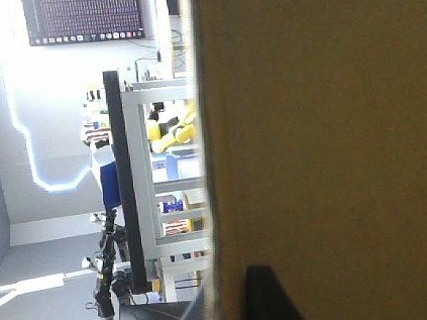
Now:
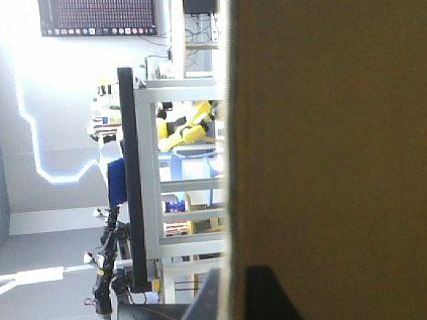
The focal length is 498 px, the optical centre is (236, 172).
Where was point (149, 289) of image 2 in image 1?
[150, 289]
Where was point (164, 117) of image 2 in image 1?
[156, 118]
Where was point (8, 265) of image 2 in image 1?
[9, 276]
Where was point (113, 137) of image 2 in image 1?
[106, 142]
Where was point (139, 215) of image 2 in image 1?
[134, 217]
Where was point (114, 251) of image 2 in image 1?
[112, 254]
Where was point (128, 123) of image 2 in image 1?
[117, 126]
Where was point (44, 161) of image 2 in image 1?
[40, 170]
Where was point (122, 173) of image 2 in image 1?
[115, 176]
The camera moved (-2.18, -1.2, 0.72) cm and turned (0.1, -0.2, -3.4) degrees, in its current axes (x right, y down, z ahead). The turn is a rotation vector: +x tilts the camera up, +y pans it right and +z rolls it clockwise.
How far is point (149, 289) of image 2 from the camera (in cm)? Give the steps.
In image 1: (150, 289)
Lens distortion: small
Without the rotation = (150, 289) rotated by (-0.1, 0.2, 3.4) degrees = (145, 285)
Parallax in x = 145 - 149 = -4 px, too small to triangulate
Depth by eye ≈ 192.2 cm
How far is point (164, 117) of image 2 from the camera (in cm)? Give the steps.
In image 1: (156, 118)
Lens distortion: small
Without the rotation = (156, 118) rotated by (-0.1, 0.2, 3.4) degrees = (161, 114)
Parallax in x = 161 - 164 = -3 px, too small to triangulate
Depth by eye ≈ 352.4 cm
